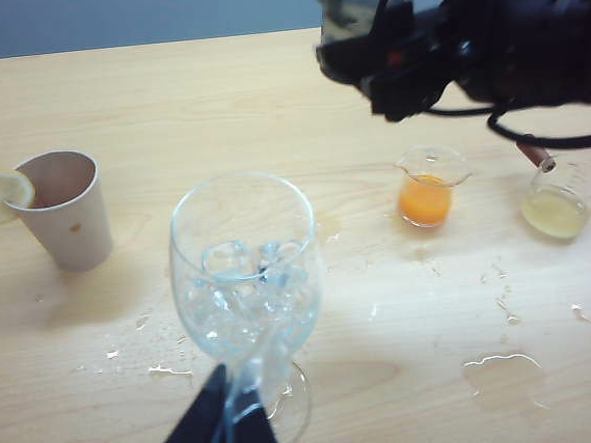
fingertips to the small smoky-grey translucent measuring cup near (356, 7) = 26 cm
